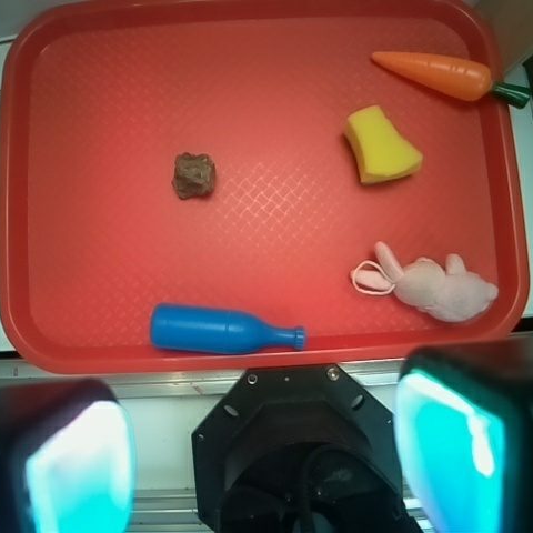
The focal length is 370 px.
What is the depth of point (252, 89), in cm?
31.2
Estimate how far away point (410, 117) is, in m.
0.31
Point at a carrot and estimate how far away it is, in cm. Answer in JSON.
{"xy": [435, 74], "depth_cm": 29.9}
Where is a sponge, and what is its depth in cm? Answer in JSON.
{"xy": [382, 146], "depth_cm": 29.3}
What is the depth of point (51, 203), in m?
0.31
